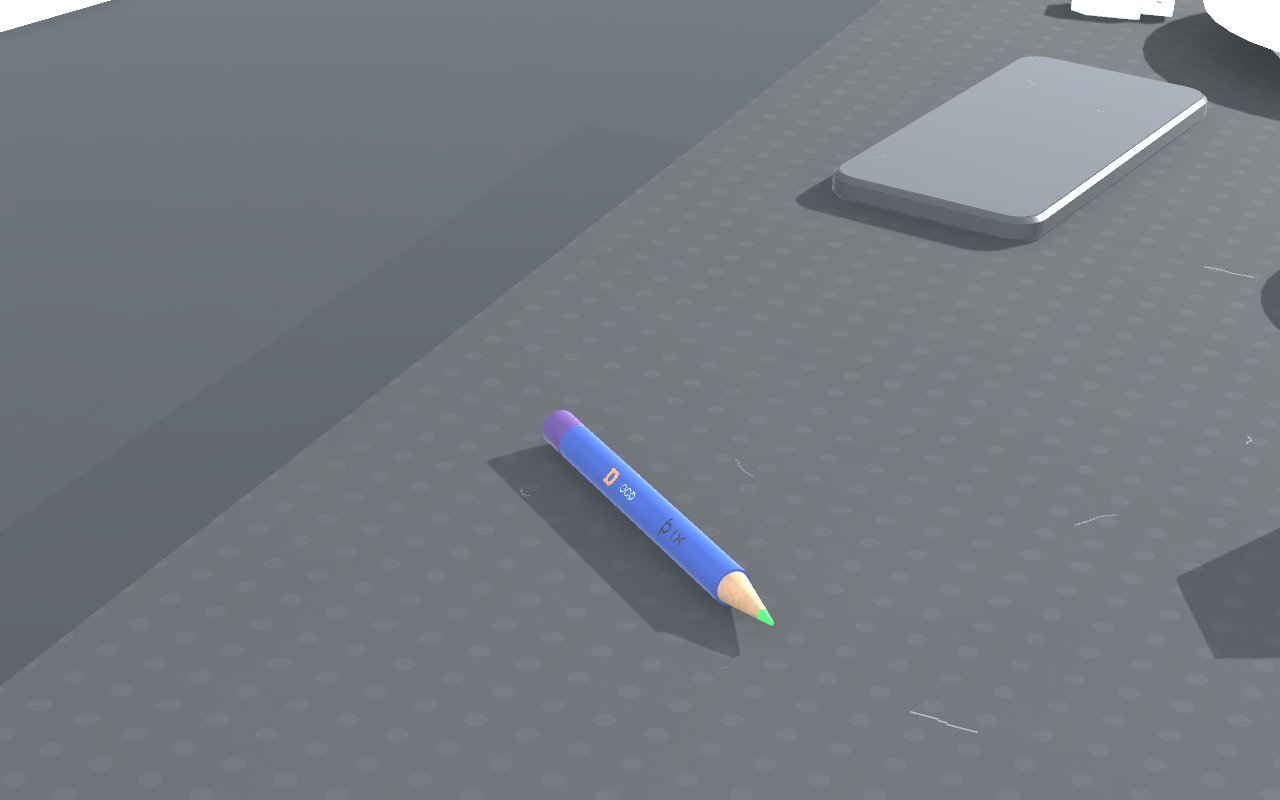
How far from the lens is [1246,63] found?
0.914 meters

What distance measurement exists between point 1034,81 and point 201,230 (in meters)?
2.365

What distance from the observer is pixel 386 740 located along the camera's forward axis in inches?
20.03

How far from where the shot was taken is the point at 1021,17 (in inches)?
37.70

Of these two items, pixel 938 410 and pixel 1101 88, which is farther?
pixel 1101 88

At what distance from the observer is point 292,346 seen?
111.25 inches

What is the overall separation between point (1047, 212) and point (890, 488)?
0.177 metres

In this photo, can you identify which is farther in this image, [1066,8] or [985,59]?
[1066,8]

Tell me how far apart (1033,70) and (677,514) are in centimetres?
35.4

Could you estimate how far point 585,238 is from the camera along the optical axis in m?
0.750

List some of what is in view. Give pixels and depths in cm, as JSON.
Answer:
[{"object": "phone", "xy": [1020, 148], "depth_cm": 80.5}]

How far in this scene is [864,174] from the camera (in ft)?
2.560

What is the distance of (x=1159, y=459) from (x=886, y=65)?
12.14 inches

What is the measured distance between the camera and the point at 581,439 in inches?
24.08

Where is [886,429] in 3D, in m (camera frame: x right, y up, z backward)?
(0.064, -0.008, -0.640)

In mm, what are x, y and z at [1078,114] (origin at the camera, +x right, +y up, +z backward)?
(147, 96, -835)

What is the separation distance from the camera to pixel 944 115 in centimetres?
83.1

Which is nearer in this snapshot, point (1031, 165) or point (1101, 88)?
point (1031, 165)
